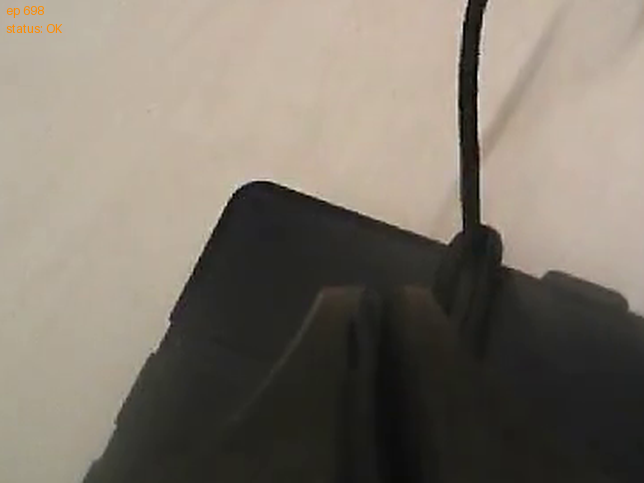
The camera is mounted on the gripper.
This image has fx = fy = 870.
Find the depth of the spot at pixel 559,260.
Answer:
367 mm
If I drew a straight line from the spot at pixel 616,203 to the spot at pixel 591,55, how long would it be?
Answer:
76 mm
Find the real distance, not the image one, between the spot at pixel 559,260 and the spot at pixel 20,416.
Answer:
239 mm
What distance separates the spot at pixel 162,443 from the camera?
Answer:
308 mm
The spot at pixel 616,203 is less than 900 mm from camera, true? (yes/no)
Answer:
yes
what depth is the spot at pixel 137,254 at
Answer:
411 mm
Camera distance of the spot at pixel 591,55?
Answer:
399 mm
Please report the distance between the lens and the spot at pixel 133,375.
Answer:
390 mm
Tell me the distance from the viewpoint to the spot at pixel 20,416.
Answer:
393 mm
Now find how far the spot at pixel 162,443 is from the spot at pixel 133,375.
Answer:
86 mm
